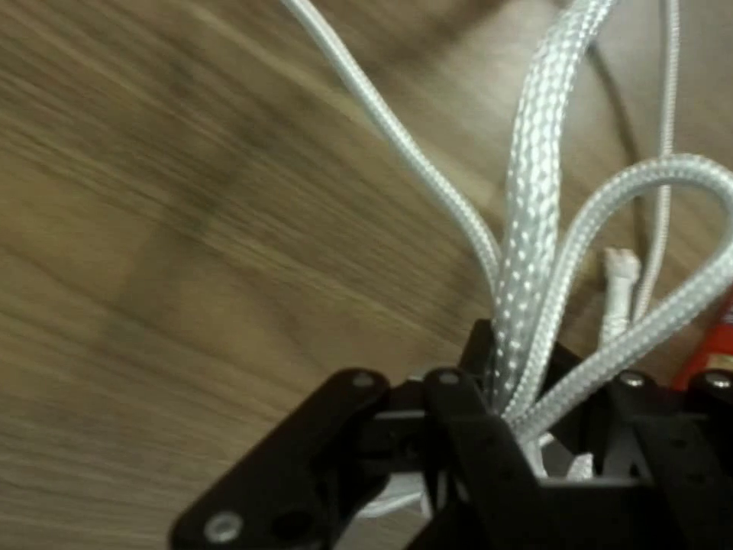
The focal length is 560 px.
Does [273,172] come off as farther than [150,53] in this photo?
Yes

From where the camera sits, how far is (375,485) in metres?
0.119

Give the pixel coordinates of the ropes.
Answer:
[533, 153]

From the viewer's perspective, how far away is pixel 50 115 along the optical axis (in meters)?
0.206

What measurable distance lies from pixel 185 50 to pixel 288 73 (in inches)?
1.52

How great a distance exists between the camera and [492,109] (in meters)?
0.258

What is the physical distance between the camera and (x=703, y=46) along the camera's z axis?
0.944 feet

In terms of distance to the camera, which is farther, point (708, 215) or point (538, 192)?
point (708, 215)

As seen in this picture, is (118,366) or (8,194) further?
(118,366)

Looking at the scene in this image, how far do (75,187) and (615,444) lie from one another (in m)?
0.199

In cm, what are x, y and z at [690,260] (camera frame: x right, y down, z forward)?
(19.1, -0.8, 31.9)

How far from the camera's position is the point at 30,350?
0.730ft

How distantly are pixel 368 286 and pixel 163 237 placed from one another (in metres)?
0.089

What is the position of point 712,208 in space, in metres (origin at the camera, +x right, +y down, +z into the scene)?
(0.201, -0.039, 0.314)

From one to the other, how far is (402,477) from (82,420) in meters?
0.166

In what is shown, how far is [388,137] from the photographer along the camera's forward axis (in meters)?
0.242

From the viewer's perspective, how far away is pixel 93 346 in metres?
0.229

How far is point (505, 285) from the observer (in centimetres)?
14.5
